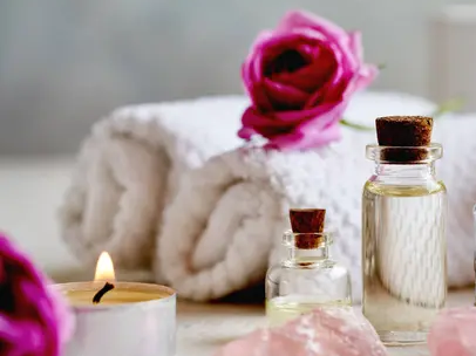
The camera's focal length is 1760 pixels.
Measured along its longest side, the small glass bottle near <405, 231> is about 6cm.
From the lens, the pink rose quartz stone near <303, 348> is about 45cm away.
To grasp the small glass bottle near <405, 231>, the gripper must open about 2cm.
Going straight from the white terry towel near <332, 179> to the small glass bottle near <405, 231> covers 5cm.
